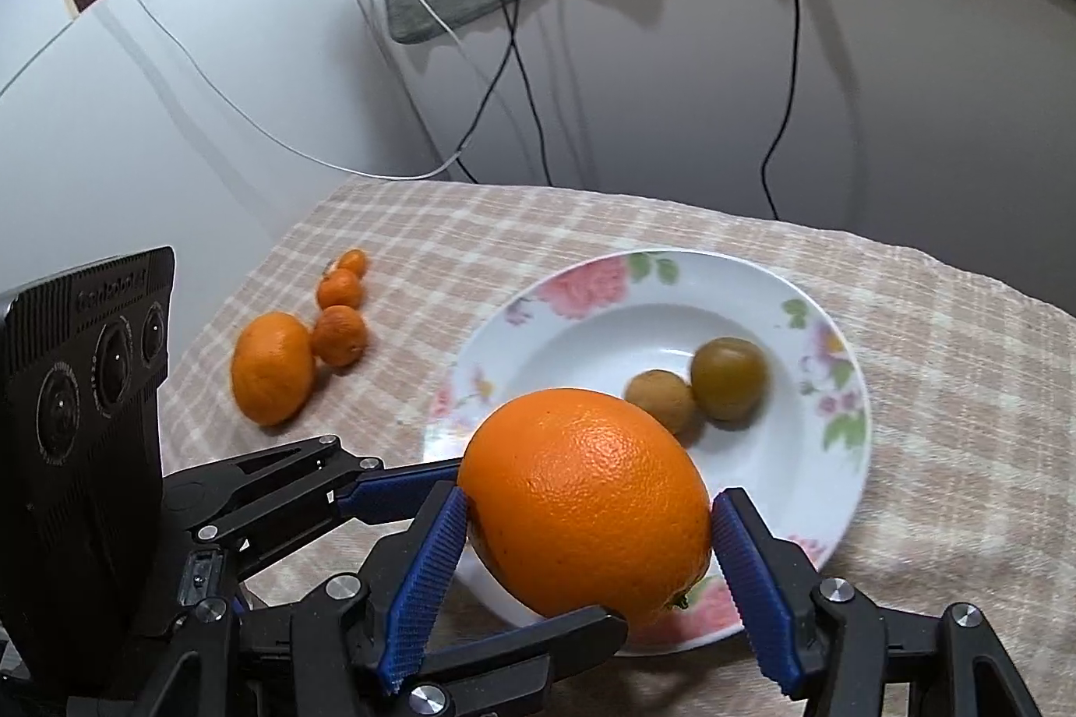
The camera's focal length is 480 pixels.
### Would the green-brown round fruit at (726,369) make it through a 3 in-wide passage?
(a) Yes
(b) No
(a) Yes

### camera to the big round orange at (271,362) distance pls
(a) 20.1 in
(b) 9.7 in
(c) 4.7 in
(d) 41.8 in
(b) 9.7 in

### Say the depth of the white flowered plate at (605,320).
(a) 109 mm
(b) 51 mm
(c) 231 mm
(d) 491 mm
(c) 231 mm

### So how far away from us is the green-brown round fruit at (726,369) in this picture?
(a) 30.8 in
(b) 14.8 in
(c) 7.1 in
(c) 7.1 in

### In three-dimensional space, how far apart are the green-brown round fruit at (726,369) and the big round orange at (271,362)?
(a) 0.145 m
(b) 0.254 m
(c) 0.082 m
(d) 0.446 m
(b) 0.254 m

